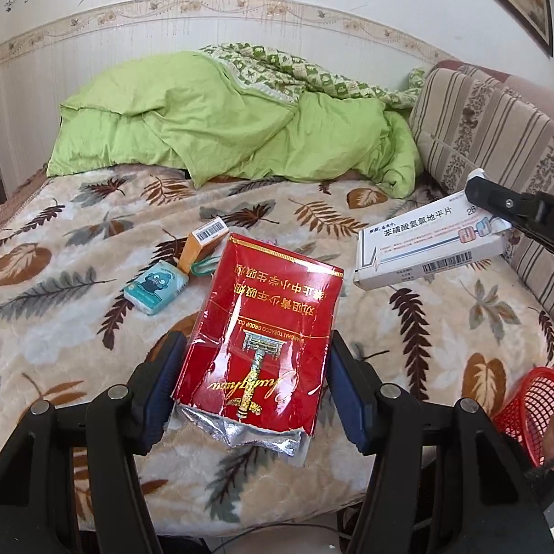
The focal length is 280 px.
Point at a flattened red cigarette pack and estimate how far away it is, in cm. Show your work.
Position in the image: (260, 305)
Edges: (194, 327), (325, 368)
Apparent size = √((325 − 194)² + (368 − 327)²) = 137 px
Real size ≈ 5.1 cm
Depth = focal length × real size ÷ apparent size = 280 × 5.1 ÷ 137 = 10.4 cm
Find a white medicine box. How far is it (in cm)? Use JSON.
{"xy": [426, 251], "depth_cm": 16.1}
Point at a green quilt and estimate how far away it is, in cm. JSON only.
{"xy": [233, 122], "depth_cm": 62.7}
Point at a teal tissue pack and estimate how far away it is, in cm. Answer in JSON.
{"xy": [155, 289], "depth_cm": 33.5}
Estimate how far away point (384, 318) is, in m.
0.352
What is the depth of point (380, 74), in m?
0.887
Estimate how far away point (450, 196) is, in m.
0.162
